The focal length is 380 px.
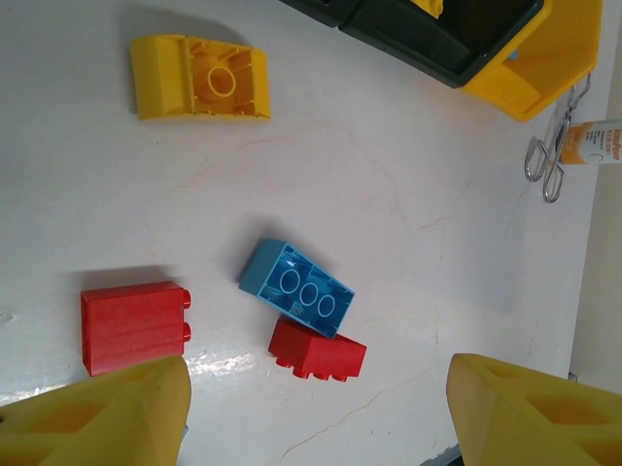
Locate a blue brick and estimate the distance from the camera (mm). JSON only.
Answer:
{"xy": [296, 286], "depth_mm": 203}

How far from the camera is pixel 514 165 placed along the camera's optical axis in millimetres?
411

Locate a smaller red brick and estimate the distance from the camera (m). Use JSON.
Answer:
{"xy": [317, 349], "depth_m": 0.206}

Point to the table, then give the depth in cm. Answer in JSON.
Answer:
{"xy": [428, 223], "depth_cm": 31.5}

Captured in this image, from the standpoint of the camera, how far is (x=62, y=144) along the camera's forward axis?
0.148 meters

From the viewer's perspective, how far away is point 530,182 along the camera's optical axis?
0.442 metres

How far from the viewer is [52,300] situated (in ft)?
0.497

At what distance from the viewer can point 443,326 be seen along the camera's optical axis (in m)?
0.350

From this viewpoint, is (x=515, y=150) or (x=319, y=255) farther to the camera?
(x=515, y=150)

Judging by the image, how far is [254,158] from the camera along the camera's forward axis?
0.669 ft

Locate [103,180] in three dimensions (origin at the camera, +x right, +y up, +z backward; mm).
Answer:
(-87, 22, -159)

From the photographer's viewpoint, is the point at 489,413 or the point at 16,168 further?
the point at 16,168

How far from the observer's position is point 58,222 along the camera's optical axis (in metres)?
0.150

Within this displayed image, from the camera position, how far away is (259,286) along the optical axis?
0.188m

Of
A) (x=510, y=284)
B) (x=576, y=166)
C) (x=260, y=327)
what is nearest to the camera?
(x=260, y=327)

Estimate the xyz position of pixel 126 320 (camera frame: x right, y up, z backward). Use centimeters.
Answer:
(-7.6, -3.6, -15.6)

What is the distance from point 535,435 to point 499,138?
0.380m

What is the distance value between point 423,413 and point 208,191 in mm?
283

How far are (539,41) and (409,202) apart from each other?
0.640 ft

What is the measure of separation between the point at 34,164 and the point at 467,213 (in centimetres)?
32.9
